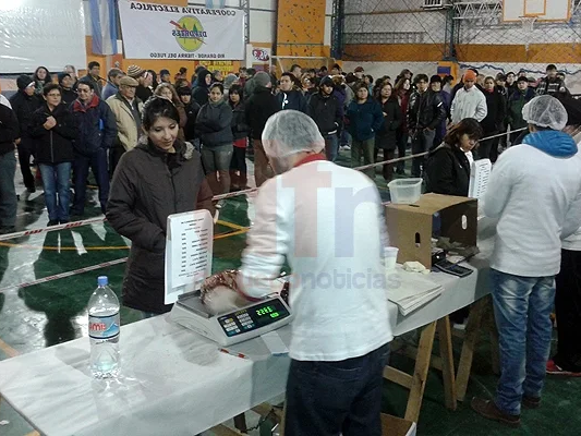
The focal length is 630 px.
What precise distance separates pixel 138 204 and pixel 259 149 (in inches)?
193

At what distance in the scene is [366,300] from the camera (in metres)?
1.88

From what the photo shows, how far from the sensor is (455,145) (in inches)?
158

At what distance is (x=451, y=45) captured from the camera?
1750cm

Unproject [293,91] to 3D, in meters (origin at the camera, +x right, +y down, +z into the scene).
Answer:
(0.04, -1.66, 8.25)

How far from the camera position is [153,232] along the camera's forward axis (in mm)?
2624

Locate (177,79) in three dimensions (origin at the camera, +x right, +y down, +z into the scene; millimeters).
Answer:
(-1827, -2240, 10209)

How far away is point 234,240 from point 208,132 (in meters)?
1.48

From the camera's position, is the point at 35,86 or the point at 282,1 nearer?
the point at 35,86

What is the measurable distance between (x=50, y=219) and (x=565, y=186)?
5026 mm

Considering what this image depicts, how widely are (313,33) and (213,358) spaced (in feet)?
57.7

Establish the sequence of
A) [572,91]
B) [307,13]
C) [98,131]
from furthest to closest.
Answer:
[307,13]
[572,91]
[98,131]

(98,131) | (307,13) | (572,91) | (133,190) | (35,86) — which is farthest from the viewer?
(307,13)

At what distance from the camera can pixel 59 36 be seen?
12.6 meters

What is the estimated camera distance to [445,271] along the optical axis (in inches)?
121

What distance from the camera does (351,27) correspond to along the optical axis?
64.6ft

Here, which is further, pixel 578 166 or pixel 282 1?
pixel 282 1

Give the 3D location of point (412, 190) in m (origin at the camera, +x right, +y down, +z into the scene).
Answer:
(0.60, -0.14, 3.11)

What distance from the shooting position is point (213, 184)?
7429 millimetres

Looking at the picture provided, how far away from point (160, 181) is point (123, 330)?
66 centimetres

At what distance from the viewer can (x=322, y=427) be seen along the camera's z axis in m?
1.91

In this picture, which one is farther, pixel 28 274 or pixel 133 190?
pixel 28 274

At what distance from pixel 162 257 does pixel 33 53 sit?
11.0 metres
